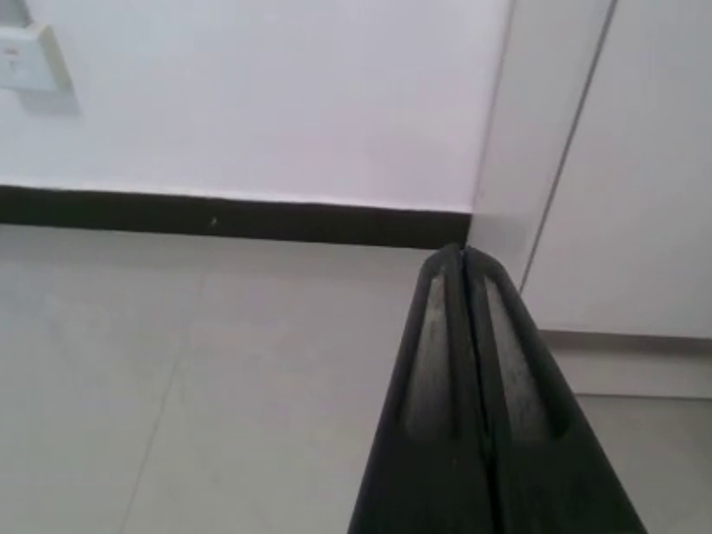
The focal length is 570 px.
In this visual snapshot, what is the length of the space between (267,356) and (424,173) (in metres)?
0.289

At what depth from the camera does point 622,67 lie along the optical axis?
1.144 ft

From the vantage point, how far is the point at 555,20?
1.332ft

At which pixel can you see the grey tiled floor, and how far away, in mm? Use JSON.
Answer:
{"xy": [121, 403], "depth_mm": 612}

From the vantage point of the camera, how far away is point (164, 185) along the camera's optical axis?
0.730 metres

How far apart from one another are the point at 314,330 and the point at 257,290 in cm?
9.5

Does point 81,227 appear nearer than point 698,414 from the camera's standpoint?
No

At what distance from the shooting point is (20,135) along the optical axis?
0.696 m

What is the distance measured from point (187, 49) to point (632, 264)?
0.492m

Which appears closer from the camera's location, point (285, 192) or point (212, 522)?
point (212, 522)

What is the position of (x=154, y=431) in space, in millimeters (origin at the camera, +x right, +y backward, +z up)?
(-204, -591, -169)

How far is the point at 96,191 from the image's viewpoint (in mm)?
735

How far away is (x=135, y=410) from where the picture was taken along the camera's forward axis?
0.606 metres

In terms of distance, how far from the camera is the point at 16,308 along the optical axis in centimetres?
69.5

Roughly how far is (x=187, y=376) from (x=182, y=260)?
174mm

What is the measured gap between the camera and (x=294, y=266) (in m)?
0.746

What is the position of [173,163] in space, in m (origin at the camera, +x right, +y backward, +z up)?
(-0.217, -0.708, 0.124)

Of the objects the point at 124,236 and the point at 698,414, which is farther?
the point at 124,236
